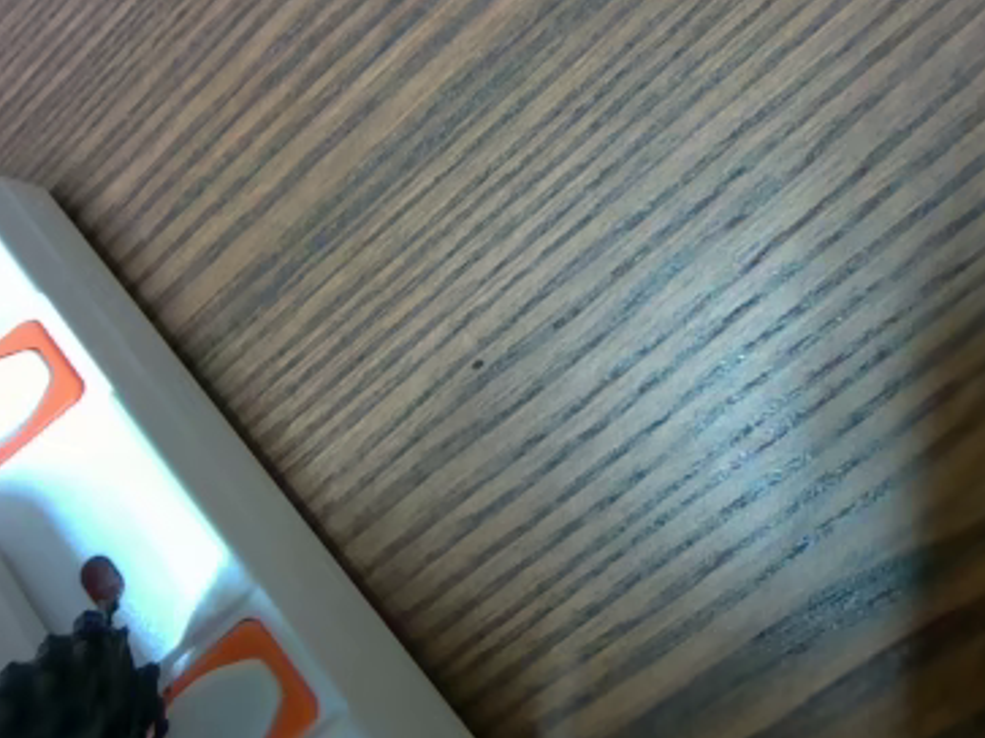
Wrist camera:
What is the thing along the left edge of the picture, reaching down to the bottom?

A white object with orange outlined shapes

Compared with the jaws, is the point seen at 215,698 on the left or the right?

Left

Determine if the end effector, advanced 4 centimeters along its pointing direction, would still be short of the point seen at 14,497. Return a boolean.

False

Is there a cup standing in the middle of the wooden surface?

No, there is no cup there.

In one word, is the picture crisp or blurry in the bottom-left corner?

Blurry

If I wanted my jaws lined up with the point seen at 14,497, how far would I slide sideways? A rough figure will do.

Left by 8 centimeters

